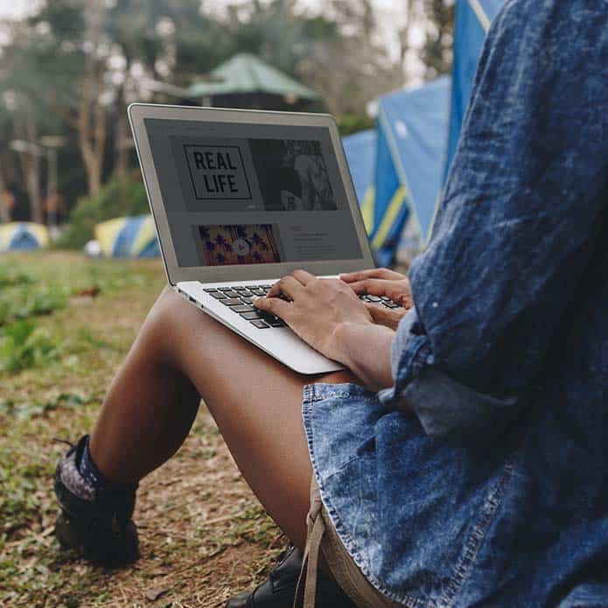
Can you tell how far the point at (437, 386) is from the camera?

~1.00 m.

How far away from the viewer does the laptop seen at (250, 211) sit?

~1.44 m.

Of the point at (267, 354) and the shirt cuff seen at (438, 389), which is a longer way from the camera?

The point at (267, 354).

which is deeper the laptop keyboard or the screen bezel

The screen bezel.

